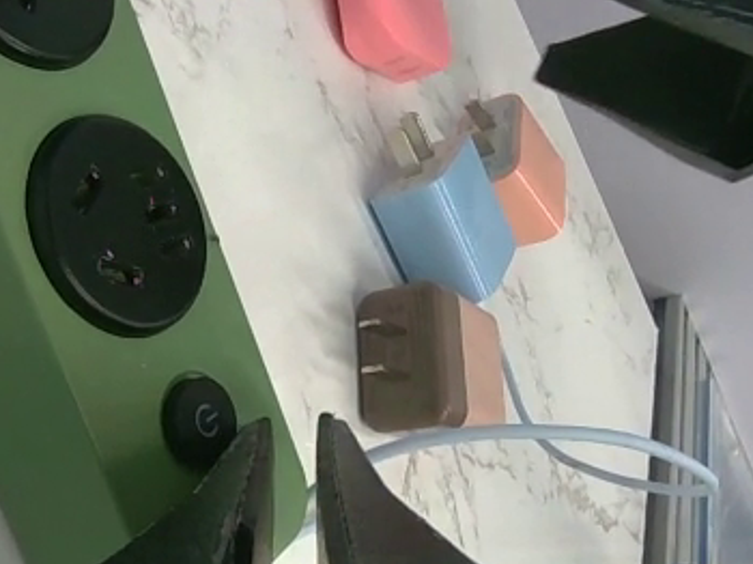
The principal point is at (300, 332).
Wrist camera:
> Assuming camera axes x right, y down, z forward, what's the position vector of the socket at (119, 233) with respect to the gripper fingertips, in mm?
[-27, -34, -16]
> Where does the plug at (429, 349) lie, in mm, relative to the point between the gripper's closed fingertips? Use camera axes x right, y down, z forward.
[37, -14, 81]
